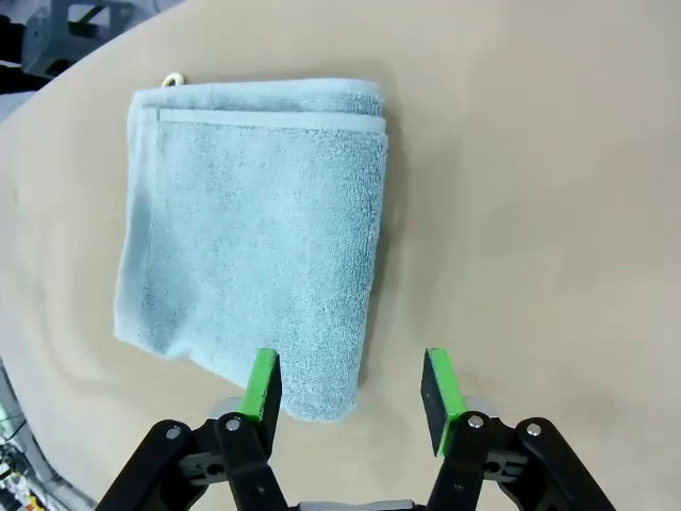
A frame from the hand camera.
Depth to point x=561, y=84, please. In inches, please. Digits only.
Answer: 5.9
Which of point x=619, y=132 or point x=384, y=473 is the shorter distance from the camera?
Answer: point x=619, y=132
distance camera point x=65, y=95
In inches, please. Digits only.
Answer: 10.3
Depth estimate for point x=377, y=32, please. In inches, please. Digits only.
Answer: 6.8
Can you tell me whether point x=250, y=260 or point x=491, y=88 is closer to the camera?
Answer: point x=491, y=88
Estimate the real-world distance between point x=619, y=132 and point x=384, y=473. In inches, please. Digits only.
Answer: 10.0
